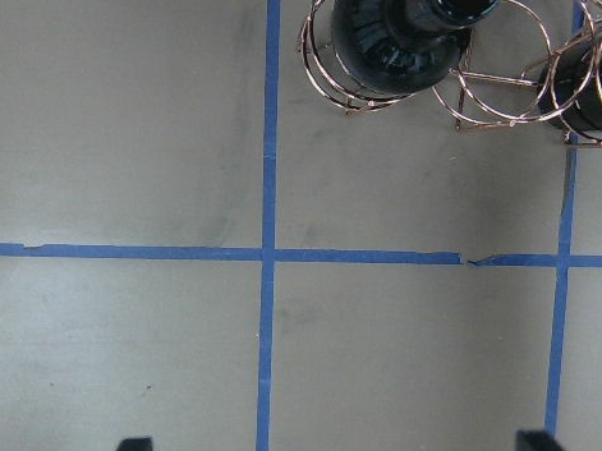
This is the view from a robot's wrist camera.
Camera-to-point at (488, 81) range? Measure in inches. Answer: About 18.0 inches.
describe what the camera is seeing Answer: A grey surface marked off with blue lines, with dark bottle-like objects in a copper-coloured wire rack at the top right.
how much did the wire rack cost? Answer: Can't tell from a photo
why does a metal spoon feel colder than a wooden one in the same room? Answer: Metal conducts heat away from your hand faster than wood does.
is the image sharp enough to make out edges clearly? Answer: Yes, mostly, though a little soft
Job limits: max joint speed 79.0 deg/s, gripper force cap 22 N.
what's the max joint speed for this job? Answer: 79.0 deg/s
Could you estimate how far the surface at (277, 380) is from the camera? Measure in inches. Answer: Roughly 18.7 inches.
